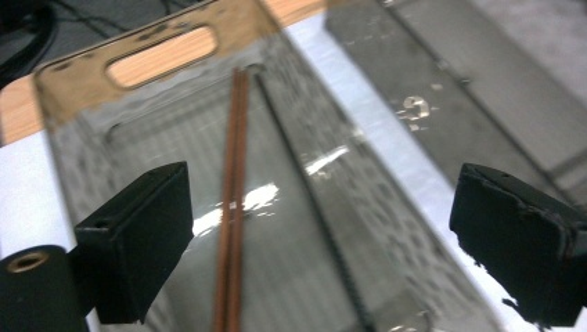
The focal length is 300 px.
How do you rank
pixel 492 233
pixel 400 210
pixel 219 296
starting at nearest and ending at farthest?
pixel 492 233
pixel 400 210
pixel 219 296

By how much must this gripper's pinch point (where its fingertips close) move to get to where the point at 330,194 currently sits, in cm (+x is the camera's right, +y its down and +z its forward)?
(1.8, 1.4, 11.4)

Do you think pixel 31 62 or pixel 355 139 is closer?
pixel 355 139

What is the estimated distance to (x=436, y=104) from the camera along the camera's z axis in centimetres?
20.3

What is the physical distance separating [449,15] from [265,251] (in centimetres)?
28.8

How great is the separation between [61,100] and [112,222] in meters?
0.199

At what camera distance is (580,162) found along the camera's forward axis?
23.6cm

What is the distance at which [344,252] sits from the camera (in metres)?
0.212

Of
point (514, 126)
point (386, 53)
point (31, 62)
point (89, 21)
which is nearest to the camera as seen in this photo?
point (386, 53)

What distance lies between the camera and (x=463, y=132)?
19.3 centimetres

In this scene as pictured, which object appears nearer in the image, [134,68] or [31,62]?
[134,68]

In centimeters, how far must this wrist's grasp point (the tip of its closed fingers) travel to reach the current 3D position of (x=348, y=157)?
8.4

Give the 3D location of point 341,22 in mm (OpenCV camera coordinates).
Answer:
(42, -127, 264)

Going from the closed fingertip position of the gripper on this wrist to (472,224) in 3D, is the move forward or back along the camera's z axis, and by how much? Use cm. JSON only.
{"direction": "back", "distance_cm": 2.9}

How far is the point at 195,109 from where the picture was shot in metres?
0.261

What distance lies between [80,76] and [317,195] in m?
0.187

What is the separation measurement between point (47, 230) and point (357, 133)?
23.8cm

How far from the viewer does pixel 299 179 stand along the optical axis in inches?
9.19

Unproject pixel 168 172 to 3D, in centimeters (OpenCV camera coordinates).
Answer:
(-3.6, 0.2, 8.5)

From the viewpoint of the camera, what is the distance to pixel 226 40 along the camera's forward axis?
0.805 ft

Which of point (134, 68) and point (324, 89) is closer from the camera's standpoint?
point (324, 89)

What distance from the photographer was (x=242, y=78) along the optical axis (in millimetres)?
272

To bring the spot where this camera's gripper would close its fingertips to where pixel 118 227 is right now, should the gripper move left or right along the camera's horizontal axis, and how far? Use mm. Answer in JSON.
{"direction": "left", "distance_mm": 45}

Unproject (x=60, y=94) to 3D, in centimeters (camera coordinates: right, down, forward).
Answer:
(-16.1, -5.0, 20.5)

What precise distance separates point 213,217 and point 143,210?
0.159 meters

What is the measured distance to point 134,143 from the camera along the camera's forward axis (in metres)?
0.249

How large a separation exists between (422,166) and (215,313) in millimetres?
186
